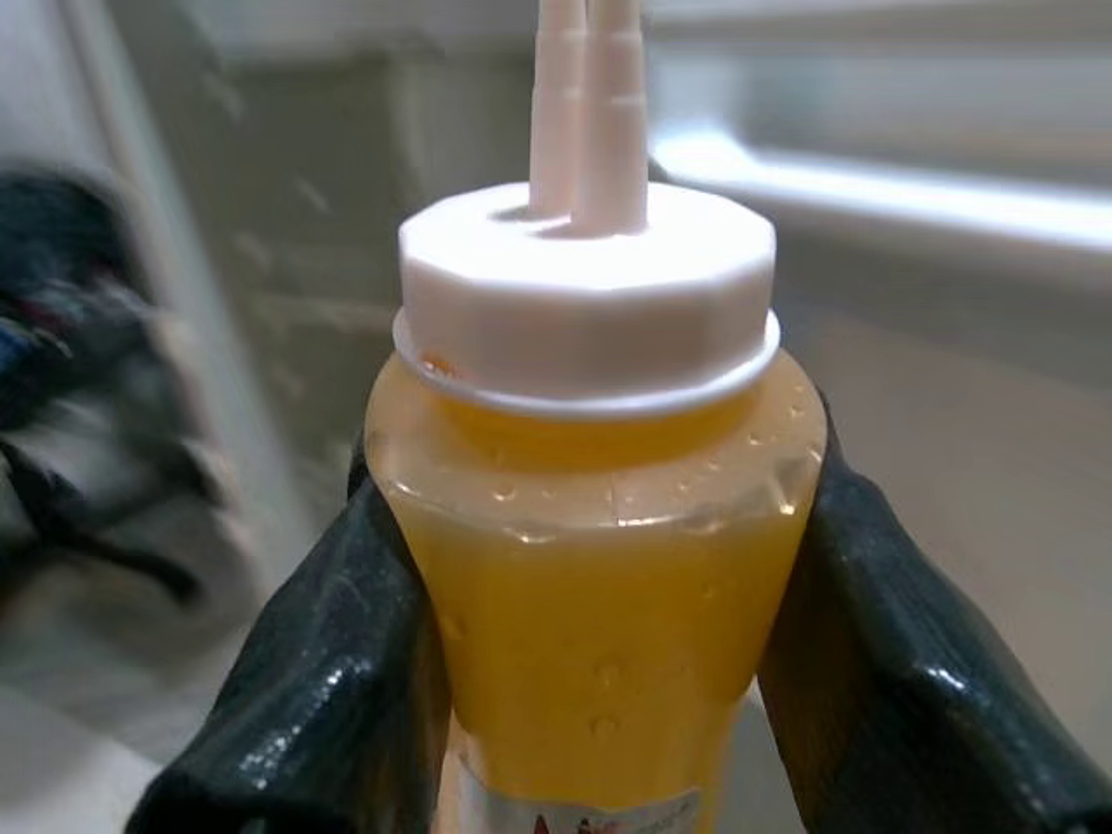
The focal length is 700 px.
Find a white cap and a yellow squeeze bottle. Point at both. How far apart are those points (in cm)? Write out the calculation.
White cap: pixel (584, 291), depth: about 5.4 cm
Yellow squeeze bottle: pixel (596, 430), depth: about 5.8 cm
Gap across the image: about 1.1 cm
Depth gap = 5.8 - 5.4 = 0.4 cm
Distance = sqrt(gap across the image^2 + depth gap^2) = sqrt(1.1^2 + 0.4^2) = 1.2 cm
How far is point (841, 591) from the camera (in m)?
0.061
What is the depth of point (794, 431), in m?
0.067
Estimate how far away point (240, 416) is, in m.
0.617
